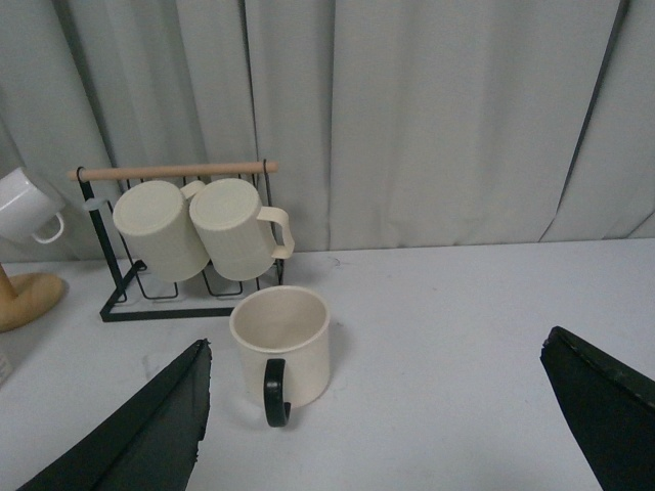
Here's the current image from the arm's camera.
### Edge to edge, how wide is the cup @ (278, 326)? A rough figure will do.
Around 82 mm across.

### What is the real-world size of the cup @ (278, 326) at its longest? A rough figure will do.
120 mm end to end.

